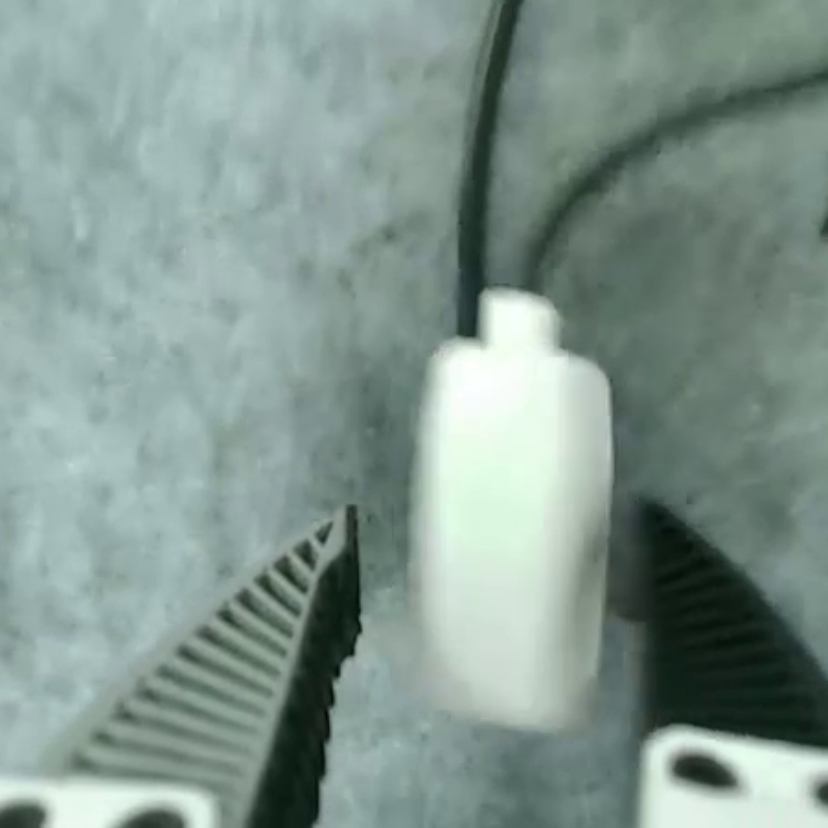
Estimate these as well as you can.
Could you tell me the width of the boxy white connector at <514, 468> (cm)? Leave out the unit.
2.6
How much distance separates the camera from the boxy white connector at <514, 468> (cm)? Leave out the unit.
10.7
longest dimension the boxy white connector at <514, 468>
I need it in cm. Leave out the unit.
5.8
